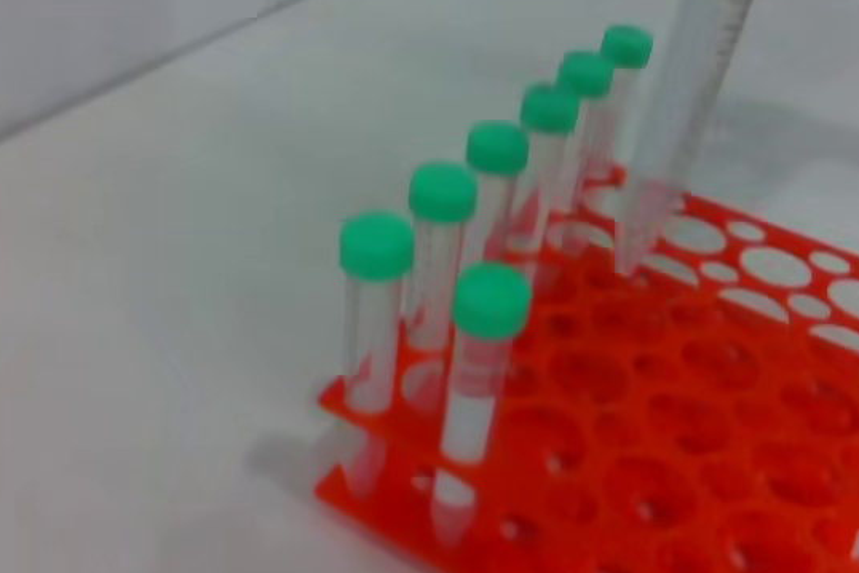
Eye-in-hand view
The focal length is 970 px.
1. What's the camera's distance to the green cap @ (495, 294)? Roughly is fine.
10 inches.
